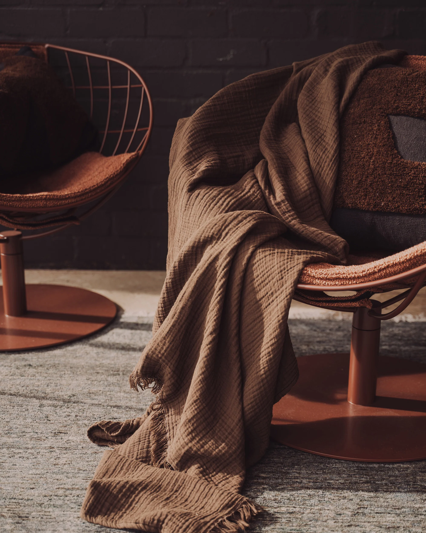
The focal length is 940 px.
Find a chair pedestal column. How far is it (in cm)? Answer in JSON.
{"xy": [363, 358], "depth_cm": 254.1}
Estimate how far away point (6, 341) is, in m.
2.955
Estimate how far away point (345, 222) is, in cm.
254.0
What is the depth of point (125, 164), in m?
2.963
